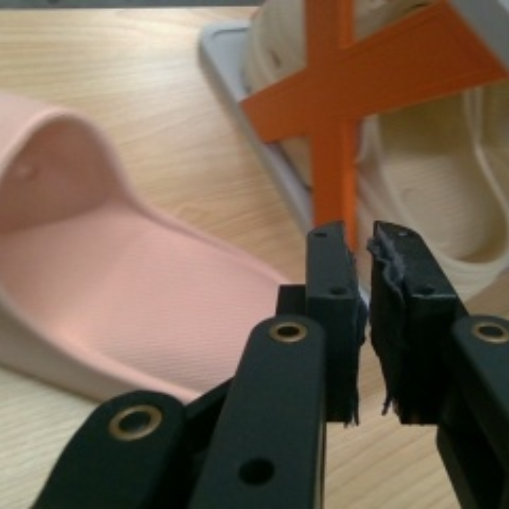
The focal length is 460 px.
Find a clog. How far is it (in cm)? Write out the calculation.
Pixel: (28, 266)
Edge pixels: (4, 363), (92, 126)
Apparent span = sqrt((92 - 4)^2 + (363 - 126)^2) = 253 px
Physical span ≈ 10.6 cm
Distance = focal length * physical span / apparent span = 460 * 10.6 / 253 = 19.3 cm
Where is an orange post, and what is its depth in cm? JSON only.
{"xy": [425, 58], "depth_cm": 16.7}
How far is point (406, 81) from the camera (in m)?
0.179
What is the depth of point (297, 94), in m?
0.242
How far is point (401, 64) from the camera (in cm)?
17.8
